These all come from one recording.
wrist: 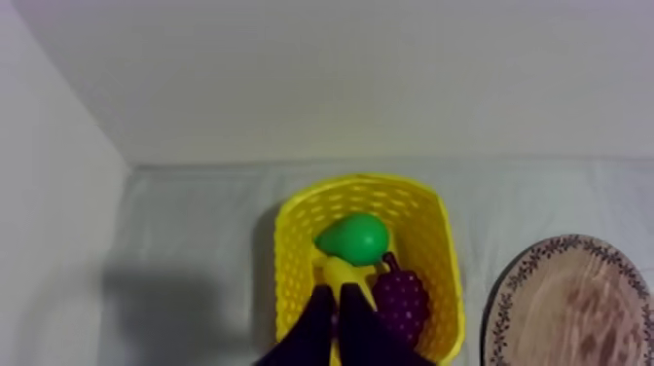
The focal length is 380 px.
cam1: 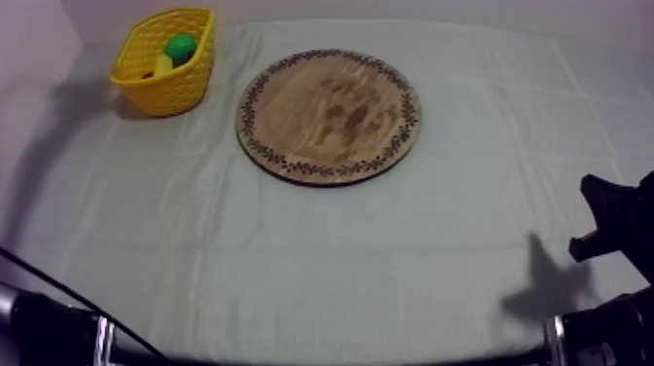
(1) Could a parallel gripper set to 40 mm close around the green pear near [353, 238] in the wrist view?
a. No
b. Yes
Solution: a
